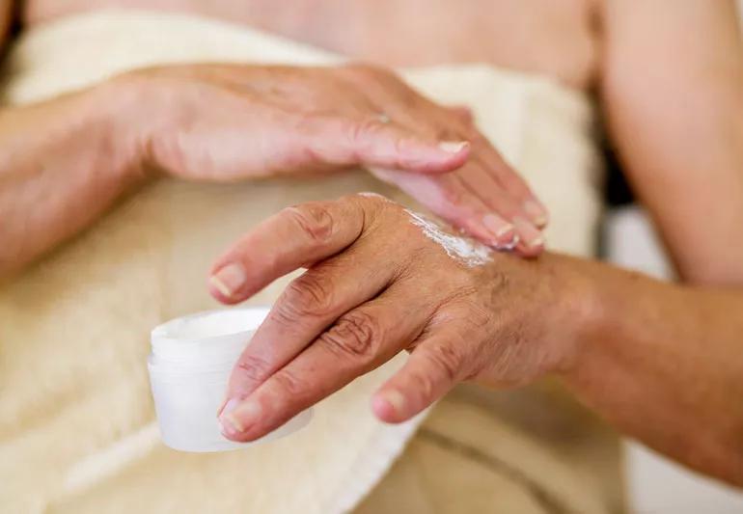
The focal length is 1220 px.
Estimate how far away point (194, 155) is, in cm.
59.0
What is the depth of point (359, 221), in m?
0.477
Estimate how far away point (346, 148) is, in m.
0.561
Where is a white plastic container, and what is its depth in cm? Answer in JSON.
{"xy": [202, 377], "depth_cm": 44.6}
